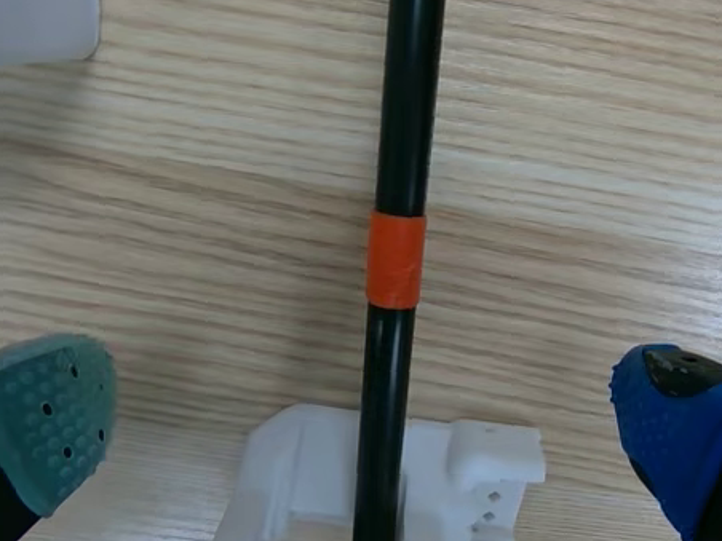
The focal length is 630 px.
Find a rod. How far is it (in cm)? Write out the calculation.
Position in the image: (374, 418)
Edges: (368, 269), (420, 274)
Size in pixels = √((420 − 368)² + (274 − 269)²) = 52 px
Actual size ≈ 1.2 cm
Distance from the camera = focal length × actual size / size in pixels = 630 × 1.2 / 52 = 14.5 cm
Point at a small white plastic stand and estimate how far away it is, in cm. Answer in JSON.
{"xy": [467, 469], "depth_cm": 18.0}
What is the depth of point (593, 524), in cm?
22.0
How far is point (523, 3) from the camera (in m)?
0.147
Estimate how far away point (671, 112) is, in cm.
15.8
